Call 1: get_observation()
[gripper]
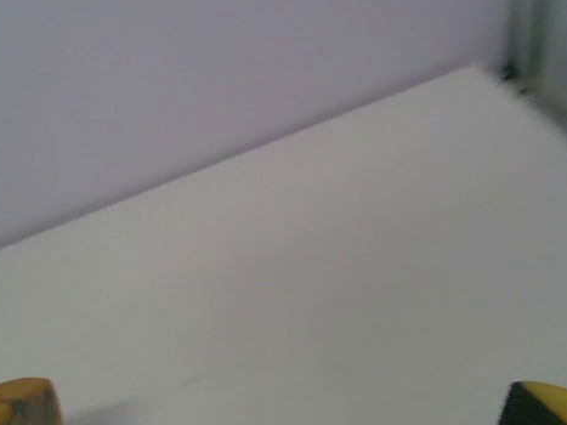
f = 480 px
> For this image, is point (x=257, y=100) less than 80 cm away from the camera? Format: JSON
{"result": true}
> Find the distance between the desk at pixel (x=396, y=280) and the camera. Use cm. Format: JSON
{"result_cm": 34.8}
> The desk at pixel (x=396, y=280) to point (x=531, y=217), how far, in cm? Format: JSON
{"result_cm": 11.4}
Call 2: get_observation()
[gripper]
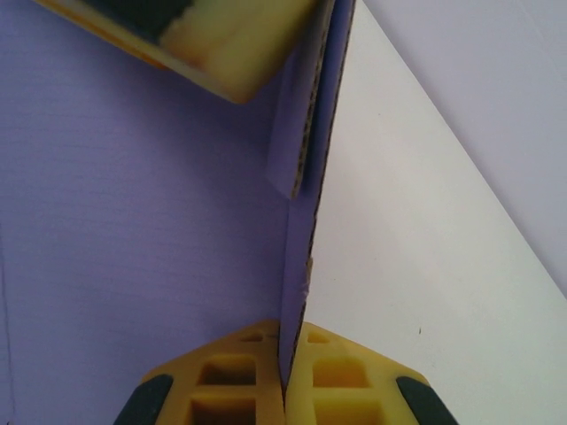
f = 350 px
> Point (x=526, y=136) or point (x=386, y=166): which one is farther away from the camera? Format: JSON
{"result": "point (x=526, y=136)"}
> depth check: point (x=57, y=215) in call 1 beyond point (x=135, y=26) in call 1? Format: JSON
{"result": true}
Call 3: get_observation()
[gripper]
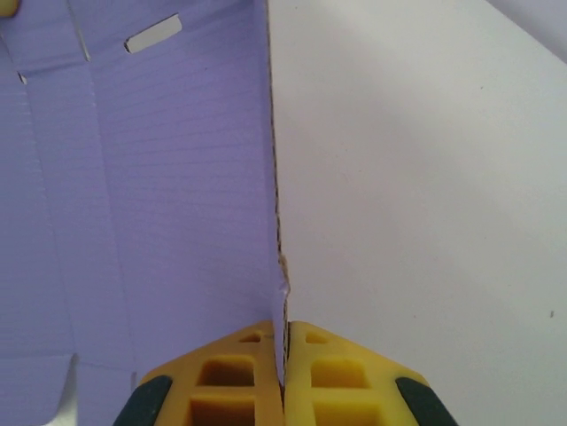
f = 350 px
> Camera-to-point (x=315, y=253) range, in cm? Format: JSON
{"result_cm": 25.0}
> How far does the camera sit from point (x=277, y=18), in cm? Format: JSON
{"result_cm": 32.8}
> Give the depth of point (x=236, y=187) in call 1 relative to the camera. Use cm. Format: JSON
{"result_cm": 47.0}
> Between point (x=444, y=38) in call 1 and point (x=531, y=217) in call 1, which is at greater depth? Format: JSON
{"result": "point (x=444, y=38) in call 1"}
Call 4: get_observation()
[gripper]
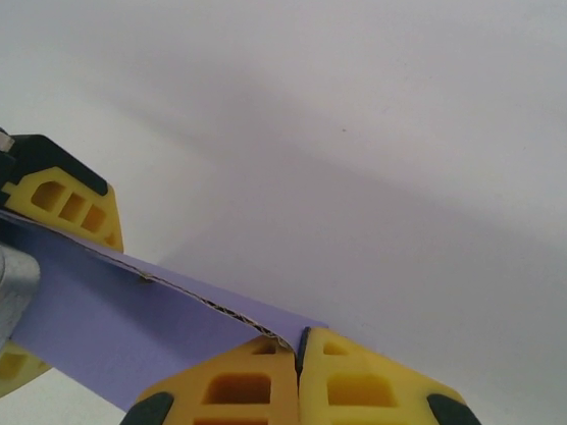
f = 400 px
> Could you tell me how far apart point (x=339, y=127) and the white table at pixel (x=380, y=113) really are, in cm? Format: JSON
{"result_cm": 2.9}
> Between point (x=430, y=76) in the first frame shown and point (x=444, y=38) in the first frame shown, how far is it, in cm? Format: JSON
{"result_cm": 4.3}
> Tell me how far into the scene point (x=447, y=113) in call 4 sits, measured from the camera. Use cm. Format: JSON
{"result_cm": 24.8}
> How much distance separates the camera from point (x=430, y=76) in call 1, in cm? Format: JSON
{"result_cm": 54.0}
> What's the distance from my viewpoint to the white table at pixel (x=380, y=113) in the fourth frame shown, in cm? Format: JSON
{"result_cm": 26.3}
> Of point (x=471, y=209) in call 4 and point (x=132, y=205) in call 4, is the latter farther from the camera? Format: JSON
{"result": true}
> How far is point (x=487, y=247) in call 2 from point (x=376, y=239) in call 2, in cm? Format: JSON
{"result_cm": 17.9}
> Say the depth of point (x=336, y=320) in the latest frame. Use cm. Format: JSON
{"result_cm": 21.6}
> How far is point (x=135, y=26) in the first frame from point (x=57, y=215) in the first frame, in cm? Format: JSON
{"result_cm": 23.0}
